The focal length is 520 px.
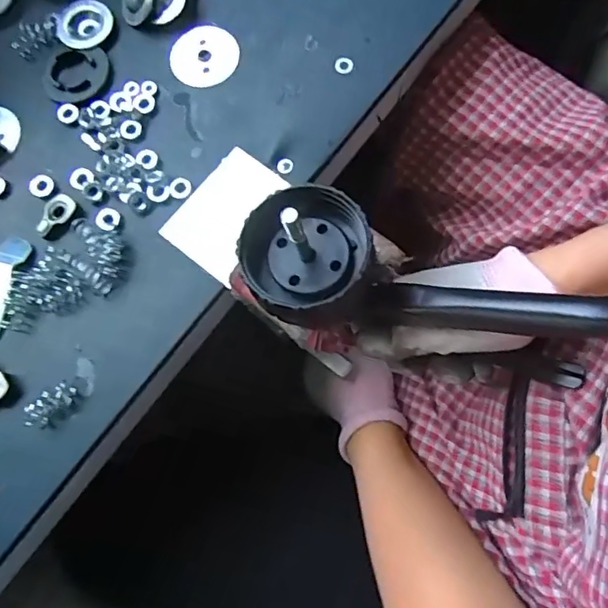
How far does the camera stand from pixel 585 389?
0.996 ft

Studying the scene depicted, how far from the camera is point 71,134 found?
347 millimetres

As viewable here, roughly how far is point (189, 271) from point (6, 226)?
12.5 cm

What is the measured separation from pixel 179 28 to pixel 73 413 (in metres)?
0.261

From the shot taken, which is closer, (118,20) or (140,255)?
(140,255)

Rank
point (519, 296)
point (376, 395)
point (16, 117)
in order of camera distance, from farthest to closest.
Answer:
point (376, 395) → point (16, 117) → point (519, 296)

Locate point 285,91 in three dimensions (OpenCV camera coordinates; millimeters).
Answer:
(-12, -142, 340)

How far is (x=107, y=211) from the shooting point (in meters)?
0.330

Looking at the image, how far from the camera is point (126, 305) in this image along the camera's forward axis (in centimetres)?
32.3

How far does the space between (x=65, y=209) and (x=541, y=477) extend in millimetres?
335

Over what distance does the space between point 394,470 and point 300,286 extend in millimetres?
178

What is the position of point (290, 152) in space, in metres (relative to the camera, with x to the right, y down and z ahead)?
(-0.008, -0.098, 0.331)

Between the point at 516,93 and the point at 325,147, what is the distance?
17.1 centimetres

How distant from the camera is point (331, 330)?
0.891 ft

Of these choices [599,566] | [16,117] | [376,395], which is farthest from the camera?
[376,395]

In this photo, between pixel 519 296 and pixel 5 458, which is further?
pixel 5 458

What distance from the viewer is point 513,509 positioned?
31.6cm

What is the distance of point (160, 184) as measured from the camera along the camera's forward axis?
331 millimetres

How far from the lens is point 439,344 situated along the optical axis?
0.292 m

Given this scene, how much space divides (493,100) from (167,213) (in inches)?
10.01

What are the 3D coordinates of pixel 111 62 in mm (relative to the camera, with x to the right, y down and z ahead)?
(-131, -166, 356)

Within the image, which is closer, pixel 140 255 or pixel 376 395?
pixel 140 255

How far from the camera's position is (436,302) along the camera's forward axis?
267mm
